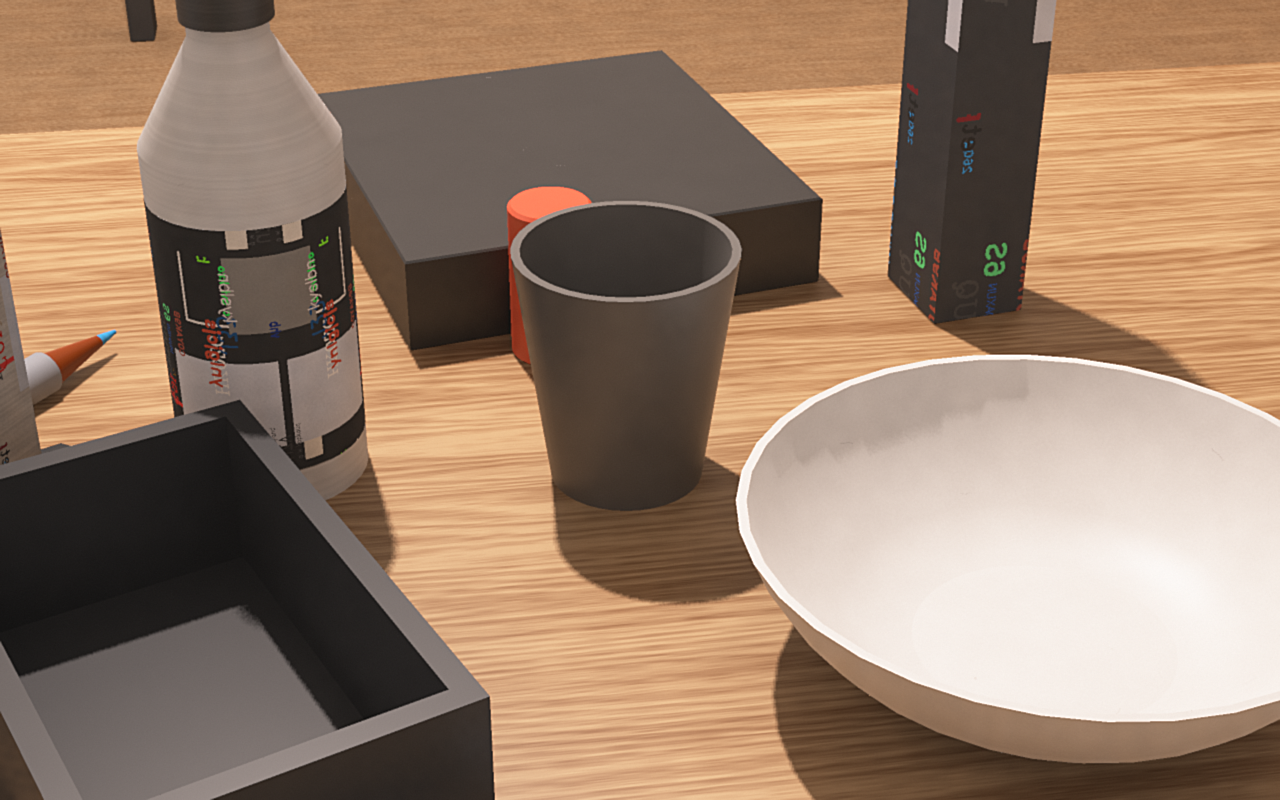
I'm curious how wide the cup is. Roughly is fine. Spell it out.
Seven centimetres
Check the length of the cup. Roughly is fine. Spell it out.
Eleven centimetres
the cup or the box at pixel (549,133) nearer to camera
The cup
